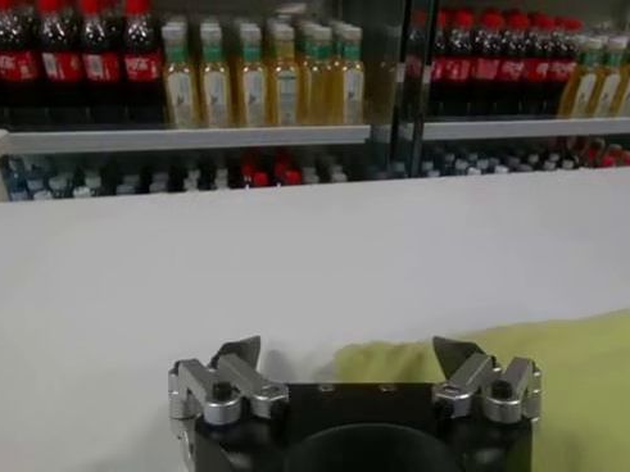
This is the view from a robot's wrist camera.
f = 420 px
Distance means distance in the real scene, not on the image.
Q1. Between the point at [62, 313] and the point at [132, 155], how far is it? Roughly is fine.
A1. approx. 89 cm

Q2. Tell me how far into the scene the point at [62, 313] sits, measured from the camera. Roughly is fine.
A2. approx. 26 cm

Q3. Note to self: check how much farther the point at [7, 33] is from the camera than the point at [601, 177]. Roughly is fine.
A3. approx. 24 cm

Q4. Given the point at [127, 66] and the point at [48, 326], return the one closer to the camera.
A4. the point at [48, 326]

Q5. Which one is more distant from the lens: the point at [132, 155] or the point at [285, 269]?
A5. the point at [132, 155]

